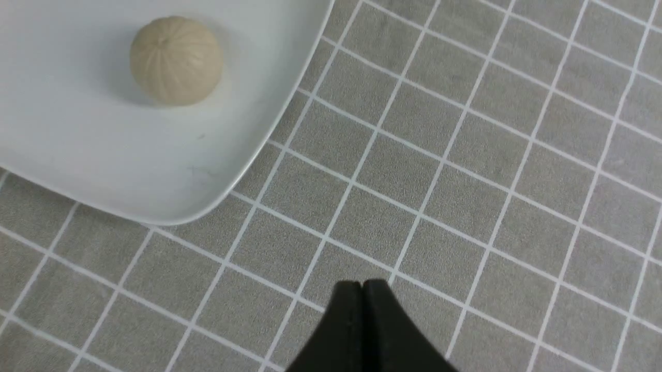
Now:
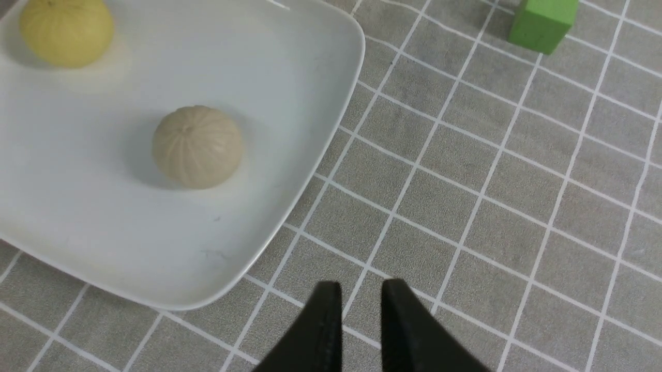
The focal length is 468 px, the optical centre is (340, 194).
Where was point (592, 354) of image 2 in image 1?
[566, 259]
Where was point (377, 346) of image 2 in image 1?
[362, 256]
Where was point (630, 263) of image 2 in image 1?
[609, 174]
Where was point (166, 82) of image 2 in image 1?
out of view
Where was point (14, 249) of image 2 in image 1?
[2, 170]
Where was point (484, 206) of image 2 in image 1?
[468, 119]
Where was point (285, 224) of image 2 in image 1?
[270, 141]
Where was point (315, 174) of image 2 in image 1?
[299, 89]
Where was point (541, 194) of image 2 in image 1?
[526, 106]
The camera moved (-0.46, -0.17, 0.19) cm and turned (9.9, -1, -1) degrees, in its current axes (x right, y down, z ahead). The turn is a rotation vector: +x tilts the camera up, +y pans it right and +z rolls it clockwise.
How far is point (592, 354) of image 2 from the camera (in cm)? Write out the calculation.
In image 1: (566, 259)
Lens distortion: small
With the camera's turn undone = (566, 259) rotated by (-9.9, 1, 1) degrees = (584, 350)
Shift in x = 584 − 592 = -8 px, too small to triangulate
Depth by eye ≈ 29.0 cm
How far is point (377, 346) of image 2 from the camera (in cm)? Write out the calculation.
In image 1: (362, 256)
Lens distortion: small
With the camera's turn undone = (362, 256) rotated by (-9.9, 1, 1) degrees = (369, 342)
Shift in x = 369 − 377 = -8 px, too small to triangulate
Depth by eye ≈ 28.7 cm
